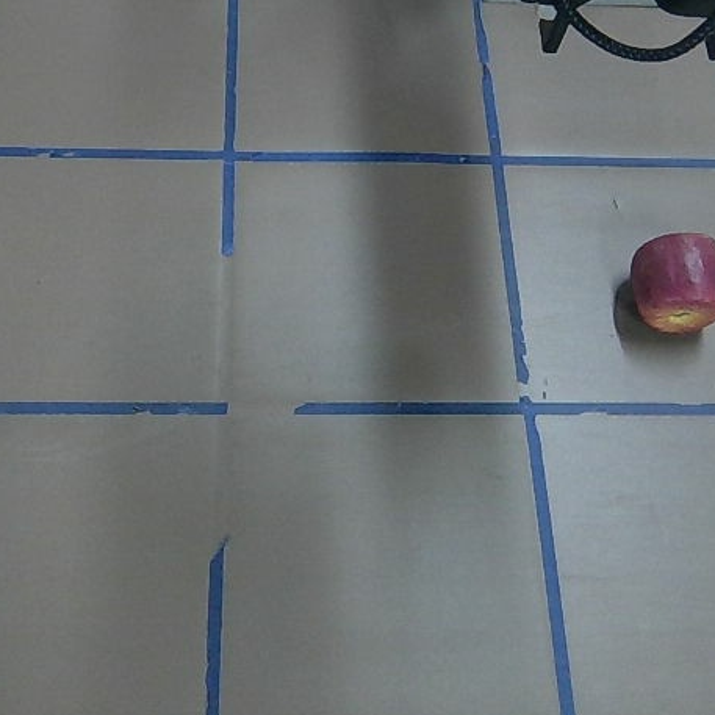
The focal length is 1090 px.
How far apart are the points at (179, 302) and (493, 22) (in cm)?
42.0
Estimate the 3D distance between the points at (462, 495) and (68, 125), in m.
0.47
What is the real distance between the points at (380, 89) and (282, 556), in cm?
44.4
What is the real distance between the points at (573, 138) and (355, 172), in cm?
20.4
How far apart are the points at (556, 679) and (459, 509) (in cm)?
13.5
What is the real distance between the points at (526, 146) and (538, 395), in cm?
24.3
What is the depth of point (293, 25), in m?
1.05
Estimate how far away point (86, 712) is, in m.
0.74
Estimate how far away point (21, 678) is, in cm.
74.9
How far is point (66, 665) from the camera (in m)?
0.75
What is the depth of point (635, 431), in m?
0.86
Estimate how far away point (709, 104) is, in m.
1.02
